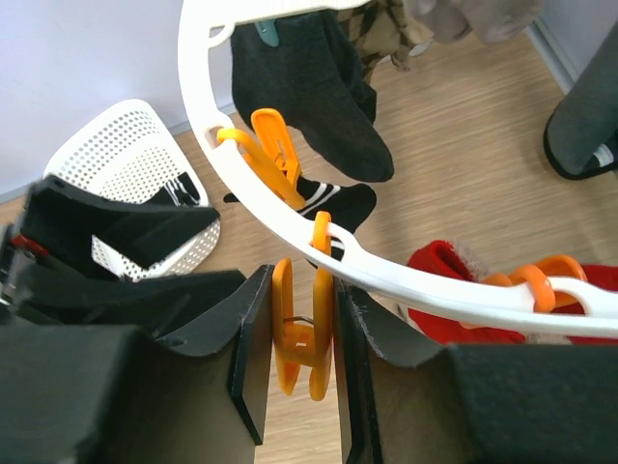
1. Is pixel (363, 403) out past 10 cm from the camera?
nope
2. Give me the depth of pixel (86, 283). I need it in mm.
203 mm
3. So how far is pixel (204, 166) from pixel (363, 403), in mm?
652 mm
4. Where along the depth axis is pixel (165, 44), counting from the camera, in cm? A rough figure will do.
60 cm
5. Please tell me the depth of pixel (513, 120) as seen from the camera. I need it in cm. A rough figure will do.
53 cm
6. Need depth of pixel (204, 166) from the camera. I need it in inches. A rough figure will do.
26 in
